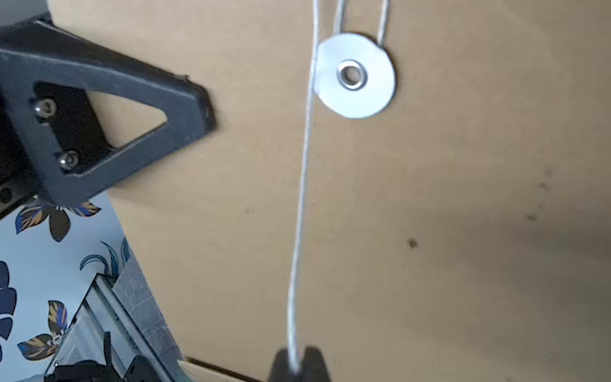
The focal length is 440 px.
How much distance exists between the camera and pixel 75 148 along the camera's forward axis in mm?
168

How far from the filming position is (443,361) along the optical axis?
0.19 meters

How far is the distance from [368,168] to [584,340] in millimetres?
88

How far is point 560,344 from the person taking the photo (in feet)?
0.52

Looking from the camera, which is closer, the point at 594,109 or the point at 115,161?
the point at 594,109

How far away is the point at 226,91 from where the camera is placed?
13.9 cm

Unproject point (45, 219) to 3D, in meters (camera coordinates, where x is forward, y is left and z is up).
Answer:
(0.692, 0.403, -0.037)

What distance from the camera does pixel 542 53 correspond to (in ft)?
0.32

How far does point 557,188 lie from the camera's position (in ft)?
0.39

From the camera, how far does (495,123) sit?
0.11 m

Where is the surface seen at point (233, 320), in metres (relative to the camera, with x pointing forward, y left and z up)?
(0.241, 0.038, -0.060)

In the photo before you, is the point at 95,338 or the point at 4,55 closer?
the point at 4,55

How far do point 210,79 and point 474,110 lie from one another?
0.08m

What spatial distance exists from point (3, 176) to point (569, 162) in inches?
7.60

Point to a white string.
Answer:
(304,181)

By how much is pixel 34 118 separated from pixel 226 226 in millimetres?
81

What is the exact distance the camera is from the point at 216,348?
0.27 meters

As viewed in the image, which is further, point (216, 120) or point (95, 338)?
point (95, 338)
